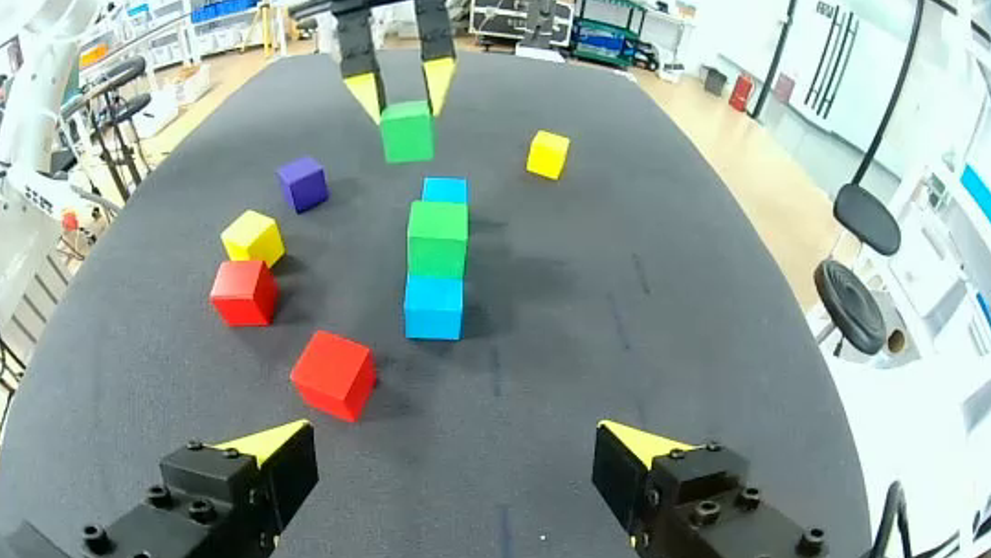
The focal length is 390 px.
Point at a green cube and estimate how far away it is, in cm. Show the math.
Position in the image: (439, 226)
Endpoints: (437, 202), (437, 276)
Span in pixels = 276 − 202 = 74 px
Actual span ≈ 3.9 cm
Depth = focal length × actual span / span in pixels = 390 × 3.9 / 74 = 20.6 cm
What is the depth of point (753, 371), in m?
0.217
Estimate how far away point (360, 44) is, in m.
0.204
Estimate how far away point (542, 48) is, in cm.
216.7
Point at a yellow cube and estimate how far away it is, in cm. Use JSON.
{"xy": [250, 239], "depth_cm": 21.8}
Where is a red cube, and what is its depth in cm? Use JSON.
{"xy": [243, 294], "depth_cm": 19.1}
